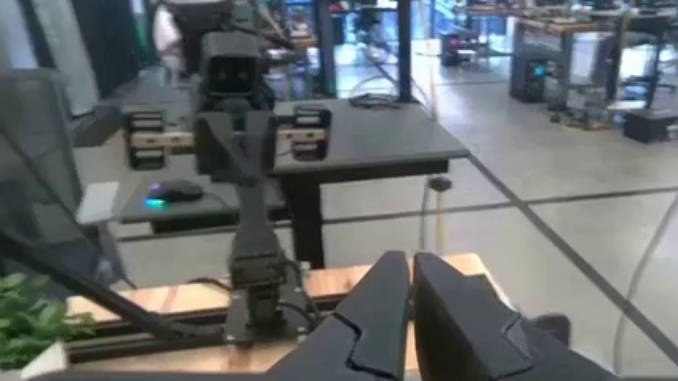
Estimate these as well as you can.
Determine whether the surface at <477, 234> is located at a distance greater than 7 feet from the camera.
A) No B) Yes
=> B
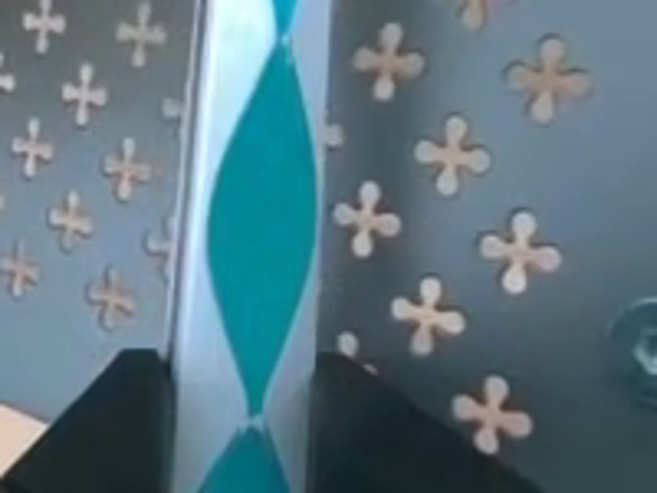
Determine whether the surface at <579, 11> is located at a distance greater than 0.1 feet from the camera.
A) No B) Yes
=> B
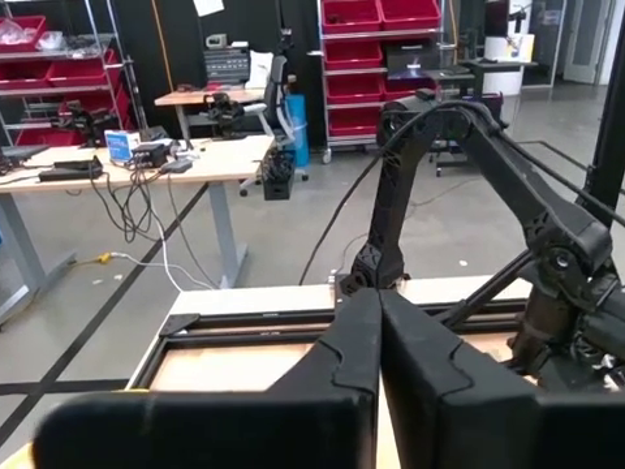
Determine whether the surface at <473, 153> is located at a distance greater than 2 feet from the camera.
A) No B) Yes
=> A
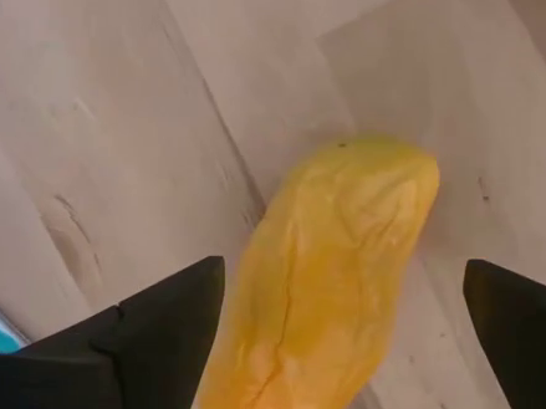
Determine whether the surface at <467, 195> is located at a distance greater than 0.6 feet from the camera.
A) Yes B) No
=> B
